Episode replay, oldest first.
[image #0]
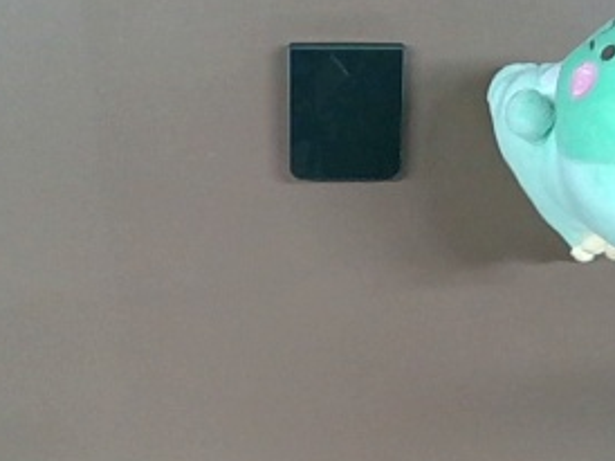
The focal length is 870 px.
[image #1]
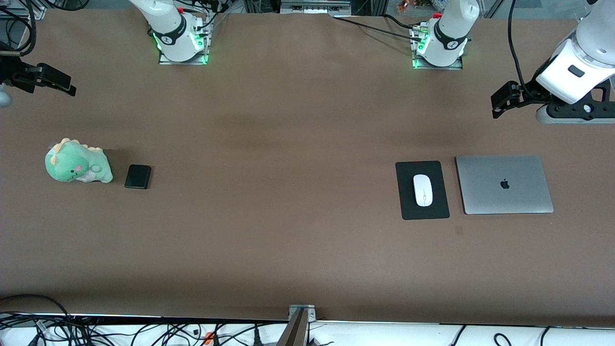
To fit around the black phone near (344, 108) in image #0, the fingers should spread 7 cm.
